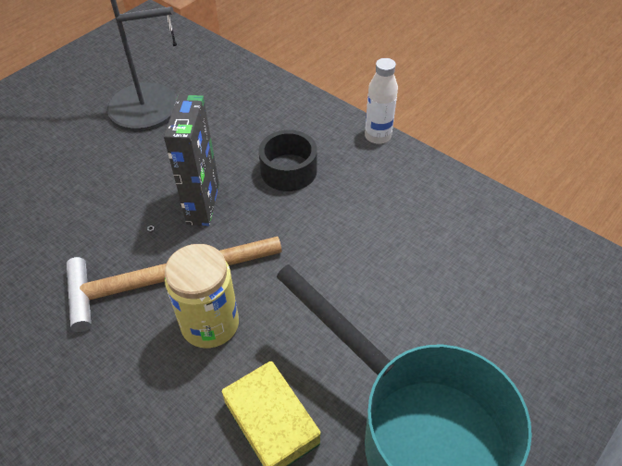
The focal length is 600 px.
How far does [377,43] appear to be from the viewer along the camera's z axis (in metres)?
2.75

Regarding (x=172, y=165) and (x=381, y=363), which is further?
(x=172, y=165)

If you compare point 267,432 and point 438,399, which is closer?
point 267,432

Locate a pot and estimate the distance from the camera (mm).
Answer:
(430,399), 750 mm

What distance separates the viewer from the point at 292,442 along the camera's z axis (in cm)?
68.2

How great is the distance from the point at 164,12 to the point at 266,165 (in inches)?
11.24

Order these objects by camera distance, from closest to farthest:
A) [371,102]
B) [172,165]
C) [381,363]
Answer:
[381,363] < [172,165] < [371,102]

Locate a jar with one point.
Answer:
(202, 295)

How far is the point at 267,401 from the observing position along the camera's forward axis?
71.3 centimetres

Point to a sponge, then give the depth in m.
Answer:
(271, 417), 0.701 m

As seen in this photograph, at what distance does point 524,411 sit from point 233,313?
1.188 ft

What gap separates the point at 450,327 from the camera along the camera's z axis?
818 millimetres

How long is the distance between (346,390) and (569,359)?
0.29 meters

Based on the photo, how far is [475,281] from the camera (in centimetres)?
86.4

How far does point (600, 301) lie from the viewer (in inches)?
33.17

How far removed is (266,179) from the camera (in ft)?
3.21

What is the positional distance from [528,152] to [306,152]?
5.108 ft

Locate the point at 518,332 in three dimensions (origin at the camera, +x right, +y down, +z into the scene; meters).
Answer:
(0.277, 0.133, 0.813)

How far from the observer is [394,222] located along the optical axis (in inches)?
36.74

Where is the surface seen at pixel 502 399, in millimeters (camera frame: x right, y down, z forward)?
(218, 191, 696)
